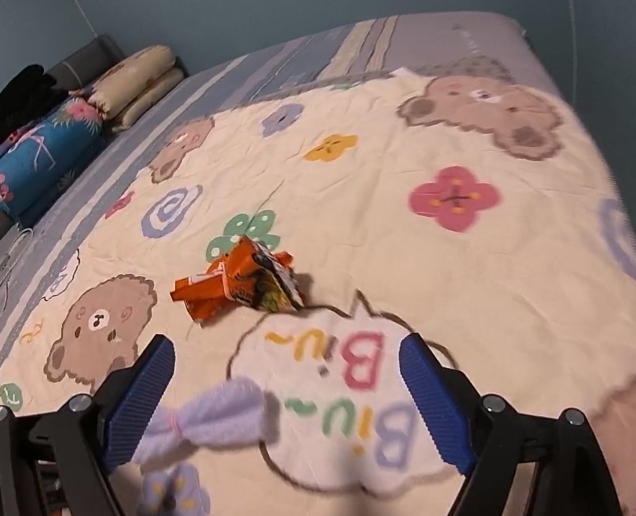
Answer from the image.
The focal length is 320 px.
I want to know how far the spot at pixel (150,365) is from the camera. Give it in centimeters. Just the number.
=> 9.5
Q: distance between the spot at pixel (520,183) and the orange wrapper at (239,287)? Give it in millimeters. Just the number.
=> 278
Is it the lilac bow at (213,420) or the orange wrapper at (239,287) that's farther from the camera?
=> orange wrapper
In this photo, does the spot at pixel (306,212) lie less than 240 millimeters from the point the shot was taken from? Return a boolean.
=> False
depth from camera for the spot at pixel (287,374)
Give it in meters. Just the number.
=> 0.236
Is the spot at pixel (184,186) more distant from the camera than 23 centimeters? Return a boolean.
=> True
